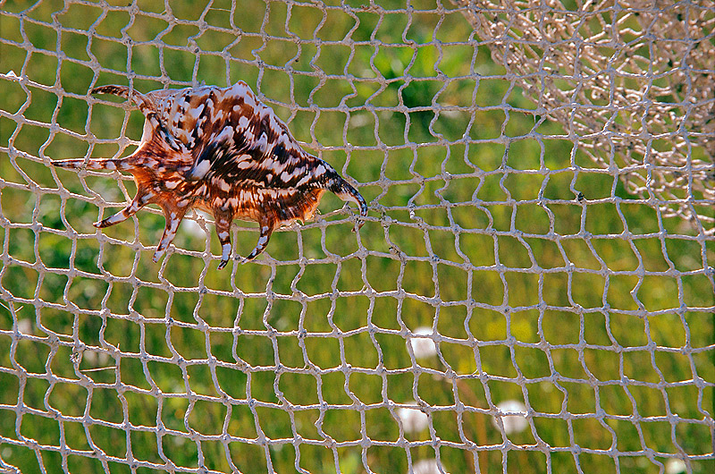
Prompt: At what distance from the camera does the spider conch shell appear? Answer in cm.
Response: 52.1 cm

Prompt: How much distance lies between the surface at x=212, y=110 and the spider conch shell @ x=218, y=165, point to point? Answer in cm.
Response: 2.7 cm

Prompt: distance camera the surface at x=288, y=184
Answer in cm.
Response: 54.1 cm

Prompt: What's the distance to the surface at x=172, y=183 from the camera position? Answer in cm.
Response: 52.6 cm

